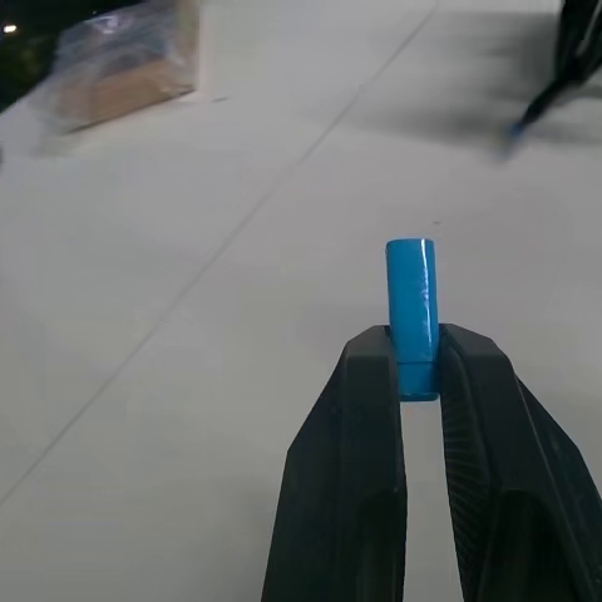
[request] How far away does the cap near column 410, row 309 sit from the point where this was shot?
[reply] approximately 3.8 in
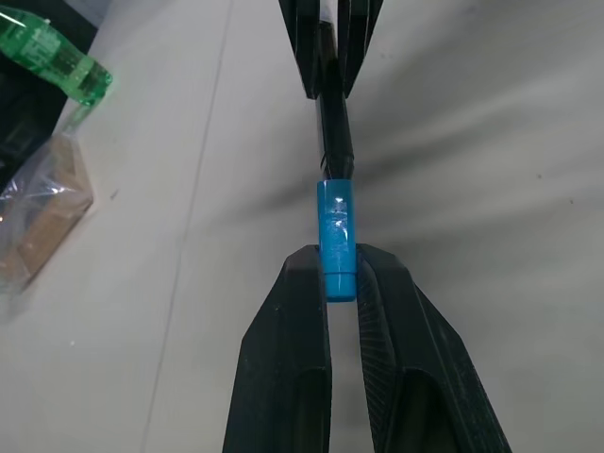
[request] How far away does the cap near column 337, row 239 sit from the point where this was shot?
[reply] approximately 3.9 in
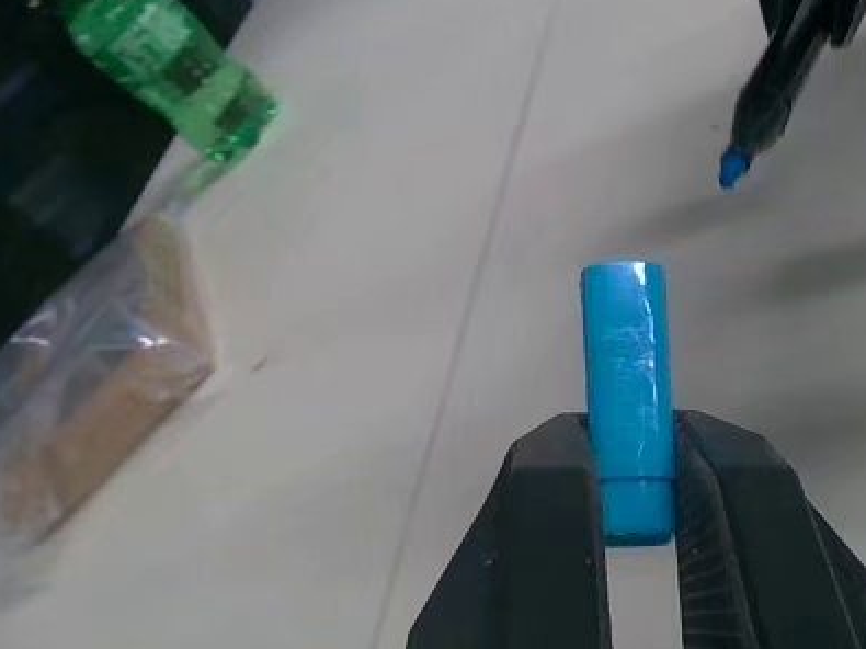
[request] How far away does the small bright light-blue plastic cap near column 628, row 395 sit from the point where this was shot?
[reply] approximately 3.9 in
